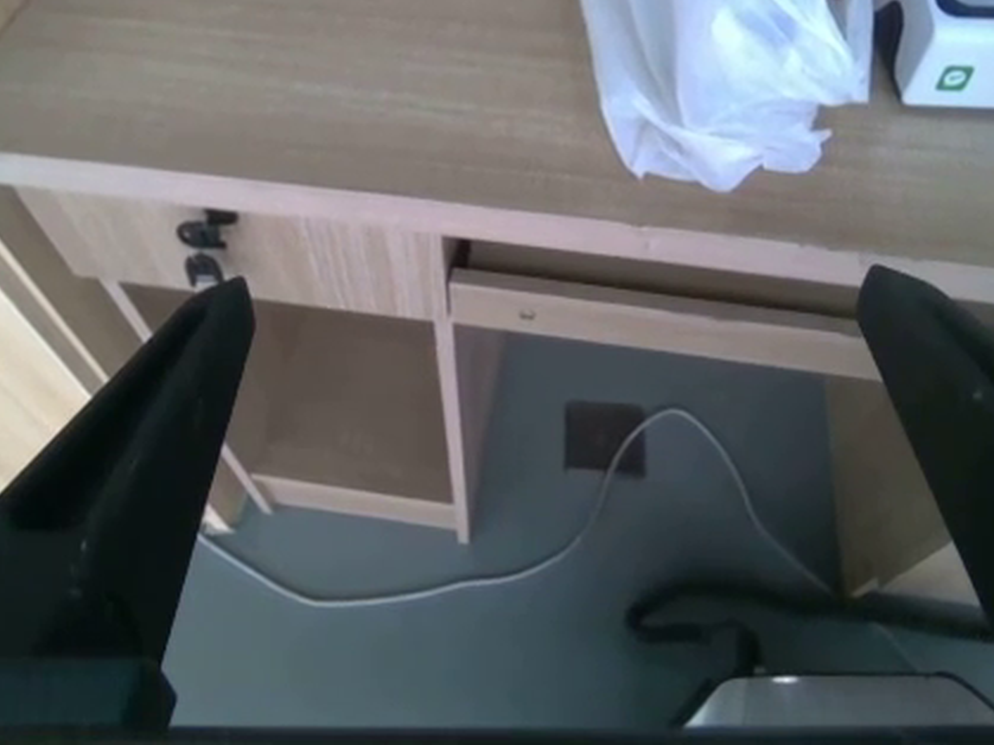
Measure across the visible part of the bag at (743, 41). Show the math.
Physical size ~ 15.2 cm
Opposite edges: (591, 41), (869, 41)
Size in pixels = 869 - 591 = 278 px
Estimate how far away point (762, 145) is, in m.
0.39
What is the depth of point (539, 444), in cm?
108.8
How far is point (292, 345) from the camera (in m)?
1.03
